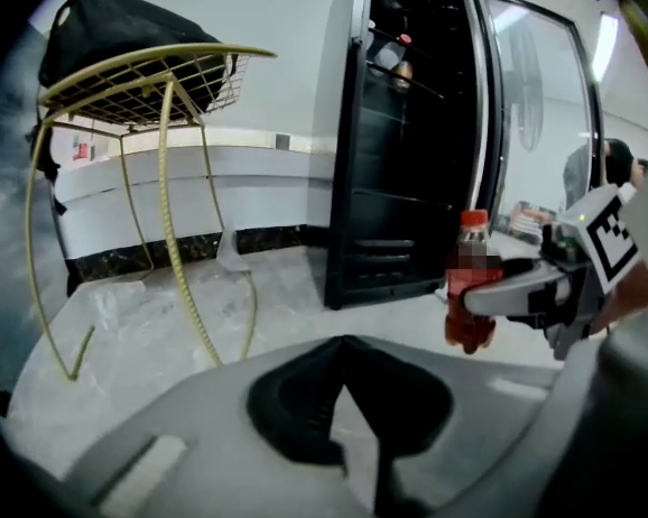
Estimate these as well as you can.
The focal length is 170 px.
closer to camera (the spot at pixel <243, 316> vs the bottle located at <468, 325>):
the bottle located at <468, 325>
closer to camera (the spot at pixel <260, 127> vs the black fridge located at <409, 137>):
the black fridge located at <409, 137>
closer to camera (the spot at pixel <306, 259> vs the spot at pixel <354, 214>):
the spot at pixel <354, 214>
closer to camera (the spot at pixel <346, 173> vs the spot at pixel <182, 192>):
the spot at pixel <346, 173>
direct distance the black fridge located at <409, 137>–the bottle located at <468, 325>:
25 inches
